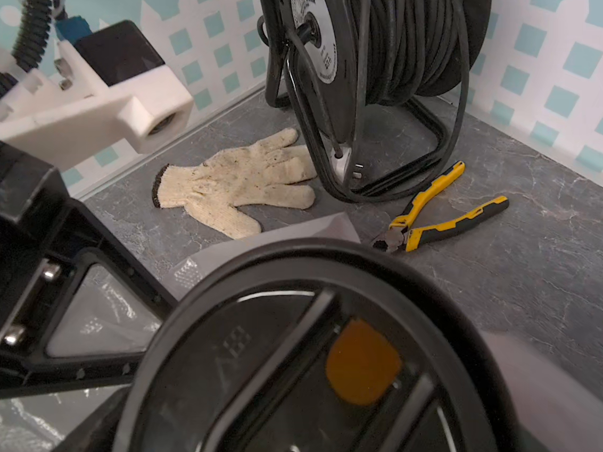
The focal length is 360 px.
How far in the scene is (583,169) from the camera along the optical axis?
43.0 cm

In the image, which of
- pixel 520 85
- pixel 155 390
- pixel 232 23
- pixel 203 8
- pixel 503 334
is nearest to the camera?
pixel 155 390

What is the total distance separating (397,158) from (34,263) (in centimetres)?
41.4

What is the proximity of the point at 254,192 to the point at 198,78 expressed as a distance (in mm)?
255

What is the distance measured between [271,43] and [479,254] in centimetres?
29.6

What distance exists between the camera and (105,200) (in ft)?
1.602

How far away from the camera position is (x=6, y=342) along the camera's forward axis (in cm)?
11.5

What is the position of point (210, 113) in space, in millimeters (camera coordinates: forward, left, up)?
(590, 152, 176)

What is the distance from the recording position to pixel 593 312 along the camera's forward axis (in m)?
0.330

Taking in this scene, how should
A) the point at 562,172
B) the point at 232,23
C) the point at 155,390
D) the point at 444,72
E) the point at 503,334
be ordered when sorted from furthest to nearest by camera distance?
the point at 232,23 → the point at 562,172 → the point at 444,72 → the point at 503,334 → the point at 155,390

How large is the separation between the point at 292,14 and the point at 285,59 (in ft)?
0.134

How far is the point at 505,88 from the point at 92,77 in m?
0.502

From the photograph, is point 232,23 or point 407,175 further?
point 232,23

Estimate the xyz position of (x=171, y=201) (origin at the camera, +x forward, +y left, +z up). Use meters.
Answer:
(0.462, 0.169, 0.031)

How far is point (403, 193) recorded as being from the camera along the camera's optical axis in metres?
0.422

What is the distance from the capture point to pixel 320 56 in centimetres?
37.0

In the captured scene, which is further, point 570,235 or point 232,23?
point 232,23

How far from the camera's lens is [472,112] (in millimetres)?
512

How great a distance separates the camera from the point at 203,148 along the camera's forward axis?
523mm

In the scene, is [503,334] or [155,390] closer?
[155,390]

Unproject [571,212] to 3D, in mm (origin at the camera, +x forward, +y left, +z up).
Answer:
(387, -293, 14)

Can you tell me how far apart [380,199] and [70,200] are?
0.343 meters

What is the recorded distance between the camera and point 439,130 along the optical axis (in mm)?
461
